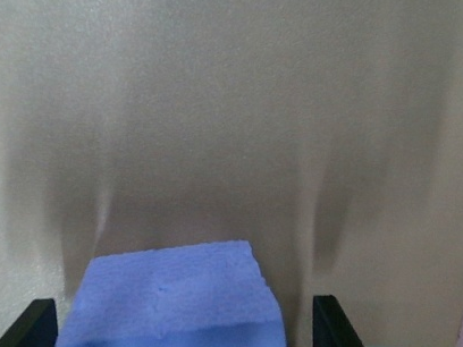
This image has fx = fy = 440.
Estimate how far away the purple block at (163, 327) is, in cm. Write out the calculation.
Physical size ≈ 5.4 cm
Endpoints: (64, 327), (283, 327)
Size in pixels = 283 - 64 = 219 px
Depth = focal length × physical size / size in pixels = 440 × 5.4 / 219 = 10.8 cm
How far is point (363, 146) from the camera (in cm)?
16.5
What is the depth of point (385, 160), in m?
0.166
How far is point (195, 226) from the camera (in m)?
0.163
